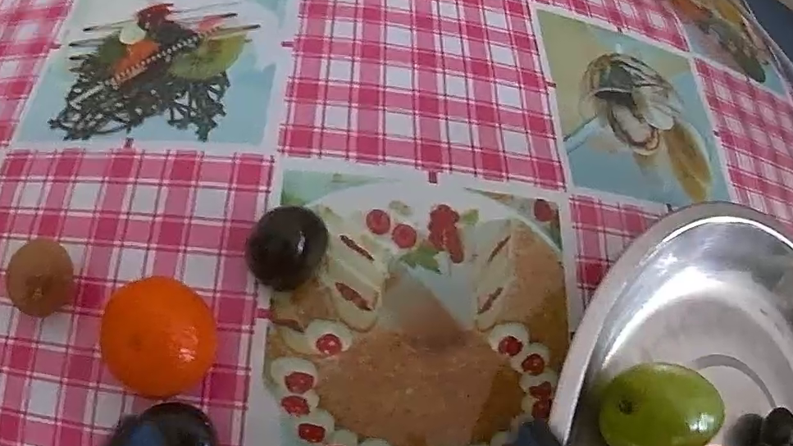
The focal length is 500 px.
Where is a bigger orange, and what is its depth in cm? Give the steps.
Pixel: (155, 331)
Endpoints: (157, 276), (157, 398)
Size in pixels = 398 − 276 = 122 px
Physical size ≈ 3.6 cm
Distance = focal length × physical size ÷ size in pixels = 500 × 3.6 ÷ 122 = 14.8 cm
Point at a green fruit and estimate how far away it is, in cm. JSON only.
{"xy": [660, 412], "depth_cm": 13.8}
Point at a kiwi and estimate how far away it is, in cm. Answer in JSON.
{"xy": [41, 275], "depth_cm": 14.7}
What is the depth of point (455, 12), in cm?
22.5
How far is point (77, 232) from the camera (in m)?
0.175
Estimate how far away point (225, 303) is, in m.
0.171
